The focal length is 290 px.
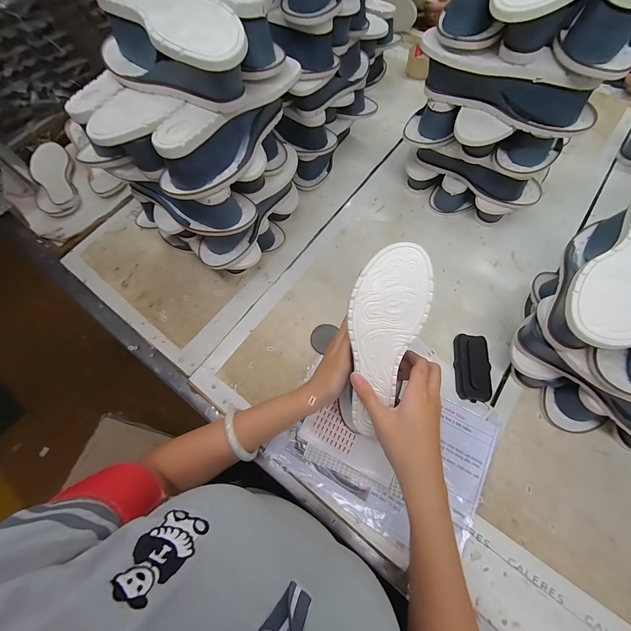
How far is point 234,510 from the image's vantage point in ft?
0.858

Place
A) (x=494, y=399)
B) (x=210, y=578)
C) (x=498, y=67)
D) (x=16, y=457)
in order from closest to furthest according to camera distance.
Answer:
(x=210, y=578) < (x=498, y=67) < (x=494, y=399) < (x=16, y=457)

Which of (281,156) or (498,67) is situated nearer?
(498,67)

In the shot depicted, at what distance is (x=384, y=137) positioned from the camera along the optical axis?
2.359 feet

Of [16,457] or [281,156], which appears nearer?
[281,156]

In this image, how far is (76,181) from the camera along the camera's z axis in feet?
2.257

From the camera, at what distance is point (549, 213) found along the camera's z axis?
59.9 cm

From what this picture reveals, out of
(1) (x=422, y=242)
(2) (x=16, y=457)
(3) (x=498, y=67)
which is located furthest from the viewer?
(2) (x=16, y=457)

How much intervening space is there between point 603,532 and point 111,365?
169.7cm

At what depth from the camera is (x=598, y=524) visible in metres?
0.391

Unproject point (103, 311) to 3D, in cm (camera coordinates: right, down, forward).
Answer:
(-43.5, -0.8, 58.6)

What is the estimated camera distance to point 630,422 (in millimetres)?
366

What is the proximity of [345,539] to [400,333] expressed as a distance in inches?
12.59

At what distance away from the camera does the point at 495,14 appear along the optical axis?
1.067 ft

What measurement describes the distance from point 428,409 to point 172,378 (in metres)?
0.442

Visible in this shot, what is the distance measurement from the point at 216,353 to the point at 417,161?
0.559 m

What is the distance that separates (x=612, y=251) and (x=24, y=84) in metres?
2.764

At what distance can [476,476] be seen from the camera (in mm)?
413

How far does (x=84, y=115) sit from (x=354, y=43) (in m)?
0.509

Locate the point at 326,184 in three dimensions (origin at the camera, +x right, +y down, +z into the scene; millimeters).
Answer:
(25, -306, 668)

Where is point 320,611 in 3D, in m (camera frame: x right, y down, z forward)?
(0.004, 0.220, 0.212)

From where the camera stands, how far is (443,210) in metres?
0.621

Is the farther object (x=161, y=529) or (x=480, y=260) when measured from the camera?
(x=480, y=260)
